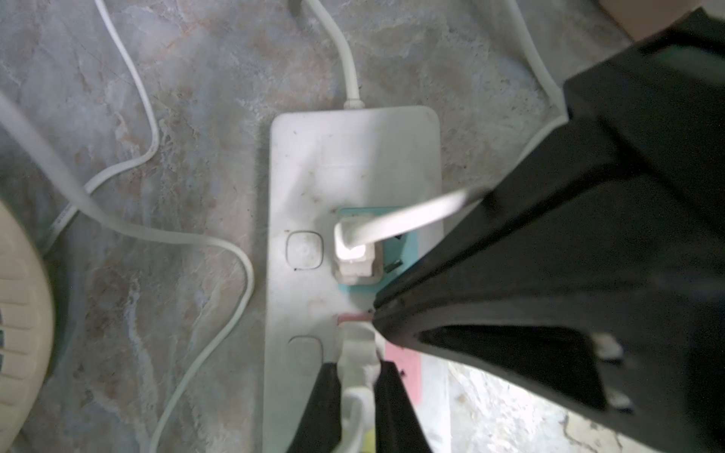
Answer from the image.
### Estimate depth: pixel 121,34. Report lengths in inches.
~6.4 inches.

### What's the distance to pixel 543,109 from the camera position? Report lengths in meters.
~0.139 meters.

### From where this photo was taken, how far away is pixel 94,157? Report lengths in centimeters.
~15.6 centimeters.

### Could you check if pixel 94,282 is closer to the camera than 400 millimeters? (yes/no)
Yes.

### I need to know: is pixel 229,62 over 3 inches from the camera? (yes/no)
Yes.

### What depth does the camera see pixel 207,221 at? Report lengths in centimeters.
~14.7 centimeters.

